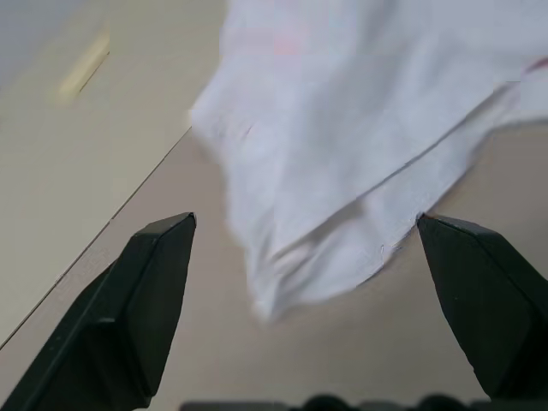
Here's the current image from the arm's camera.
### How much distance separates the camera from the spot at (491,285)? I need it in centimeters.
Approximately 7.0 centimeters.

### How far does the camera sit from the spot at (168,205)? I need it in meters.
Looks like 0.266 meters.

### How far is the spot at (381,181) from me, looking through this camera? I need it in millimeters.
About 179 millimeters from the camera.

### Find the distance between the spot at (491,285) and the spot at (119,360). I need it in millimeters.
That's roughly 76 millimeters.

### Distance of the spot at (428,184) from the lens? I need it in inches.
It's roughly 7.1 inches from the lens.

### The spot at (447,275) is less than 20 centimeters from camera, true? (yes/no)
yes

